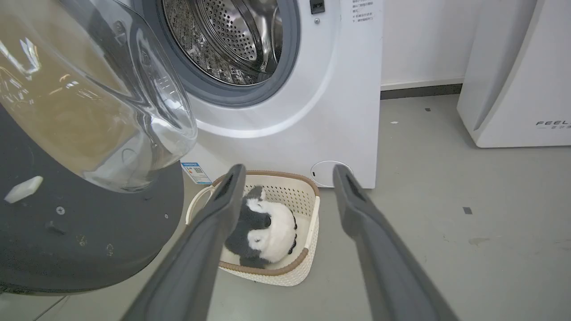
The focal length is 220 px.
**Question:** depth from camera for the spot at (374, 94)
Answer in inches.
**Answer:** 16.4

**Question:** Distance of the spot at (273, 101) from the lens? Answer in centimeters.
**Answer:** 49.9

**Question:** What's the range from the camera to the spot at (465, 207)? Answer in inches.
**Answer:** 21.3

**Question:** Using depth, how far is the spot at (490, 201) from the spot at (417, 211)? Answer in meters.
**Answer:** 0.180

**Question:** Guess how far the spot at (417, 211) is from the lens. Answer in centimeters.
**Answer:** 56.6

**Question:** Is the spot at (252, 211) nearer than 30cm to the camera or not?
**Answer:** no

